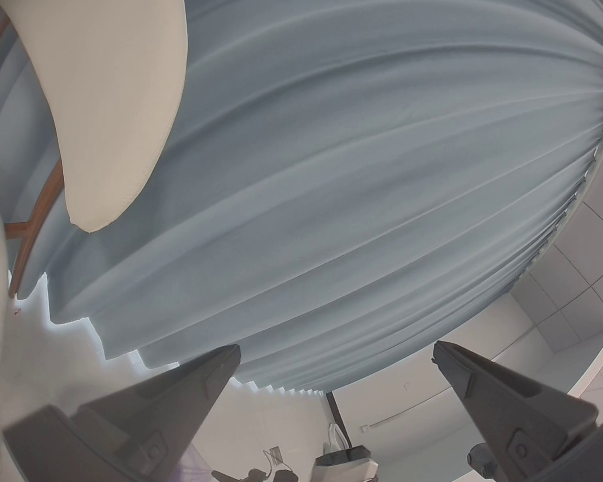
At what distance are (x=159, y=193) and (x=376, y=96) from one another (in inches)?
14.95

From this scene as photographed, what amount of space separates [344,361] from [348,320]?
0.740m

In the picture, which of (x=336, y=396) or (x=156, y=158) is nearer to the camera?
(x=156, y=158)

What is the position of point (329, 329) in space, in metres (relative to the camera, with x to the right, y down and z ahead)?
(0.094, 0.318, 0.714)

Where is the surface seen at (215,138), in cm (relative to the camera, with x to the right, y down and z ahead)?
(-14.0, -16.1, 30.4)

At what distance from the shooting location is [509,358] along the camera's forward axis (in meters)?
1.501

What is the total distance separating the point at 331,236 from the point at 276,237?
109 mm

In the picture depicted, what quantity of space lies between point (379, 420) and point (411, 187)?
2656 millimetres

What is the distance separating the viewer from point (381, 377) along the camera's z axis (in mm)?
2079

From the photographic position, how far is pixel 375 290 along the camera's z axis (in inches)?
26.45

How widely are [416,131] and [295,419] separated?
6.424 feet

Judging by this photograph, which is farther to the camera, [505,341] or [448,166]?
[505,341]

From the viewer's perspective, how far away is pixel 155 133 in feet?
0.452

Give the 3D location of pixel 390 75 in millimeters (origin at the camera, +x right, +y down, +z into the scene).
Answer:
(137, -275, 269)

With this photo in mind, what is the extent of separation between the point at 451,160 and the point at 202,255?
0.592m

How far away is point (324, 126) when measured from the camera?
28.0cm

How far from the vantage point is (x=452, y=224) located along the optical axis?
1.640 feet

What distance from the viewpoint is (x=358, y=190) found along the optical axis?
1.328 feet

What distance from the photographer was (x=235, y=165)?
296mm

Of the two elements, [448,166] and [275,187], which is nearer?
[275,187]

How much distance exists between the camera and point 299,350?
2.818 feet

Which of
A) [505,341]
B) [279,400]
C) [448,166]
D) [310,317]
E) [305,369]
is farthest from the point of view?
[505,341]

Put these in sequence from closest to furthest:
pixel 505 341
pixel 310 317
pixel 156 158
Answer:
pixel 156 158, pixel 310 317, pixel 505 341
